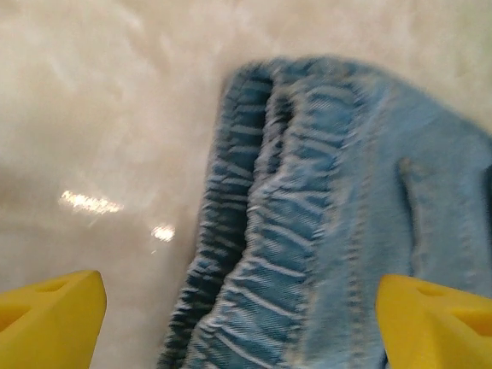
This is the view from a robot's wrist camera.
Euclidean distance to the faded light-blue denim jeans at <329, 215> from fingertips	10.2cm
